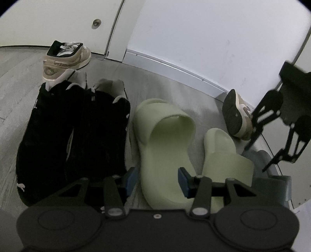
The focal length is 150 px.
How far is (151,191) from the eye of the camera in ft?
0.690

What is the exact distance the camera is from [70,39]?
39.6cm

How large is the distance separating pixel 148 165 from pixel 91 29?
1.668 feet

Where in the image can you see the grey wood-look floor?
(17, 66)

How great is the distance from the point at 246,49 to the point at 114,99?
1.882 ft

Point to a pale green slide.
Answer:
(165, 140)

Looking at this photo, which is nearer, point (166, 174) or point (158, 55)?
point (166, 174)

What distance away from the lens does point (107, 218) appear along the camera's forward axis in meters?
0.052

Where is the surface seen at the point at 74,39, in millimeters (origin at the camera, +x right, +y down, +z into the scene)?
(-328, -360, 399)

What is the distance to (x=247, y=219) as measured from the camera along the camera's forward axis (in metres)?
0.046

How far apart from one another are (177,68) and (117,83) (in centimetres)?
34.5

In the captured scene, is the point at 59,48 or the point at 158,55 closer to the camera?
the point at 59,48

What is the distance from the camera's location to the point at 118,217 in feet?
0.175

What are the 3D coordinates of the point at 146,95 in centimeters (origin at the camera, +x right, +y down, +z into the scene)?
(-3.6, -10.8, 40.5)

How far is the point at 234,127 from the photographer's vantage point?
42.8 centimetres

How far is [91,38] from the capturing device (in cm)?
41.2

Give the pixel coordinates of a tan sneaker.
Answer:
(67, 58)

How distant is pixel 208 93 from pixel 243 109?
0.627ft

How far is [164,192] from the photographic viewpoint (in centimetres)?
21.5

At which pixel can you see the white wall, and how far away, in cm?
[214,29], 40.8 cm

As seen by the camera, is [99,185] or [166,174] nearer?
[99,185]
